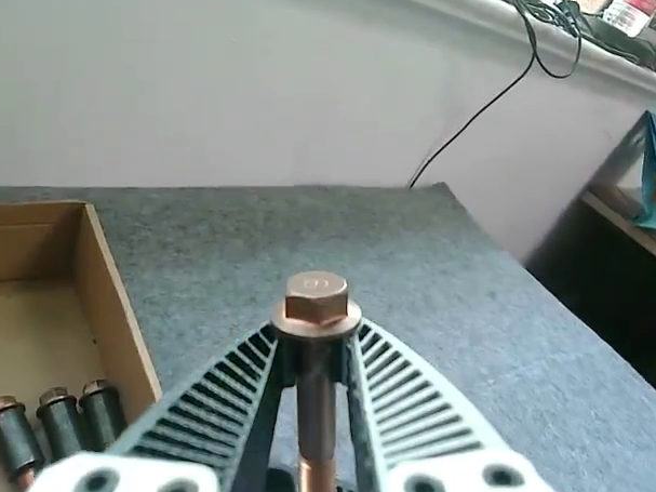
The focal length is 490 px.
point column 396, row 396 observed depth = 9 cm.
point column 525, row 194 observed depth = 94 cm.
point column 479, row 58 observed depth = 60 cm.
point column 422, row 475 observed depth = 7 cm.
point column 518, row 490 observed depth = 7 cm.
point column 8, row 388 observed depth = 28 cm.
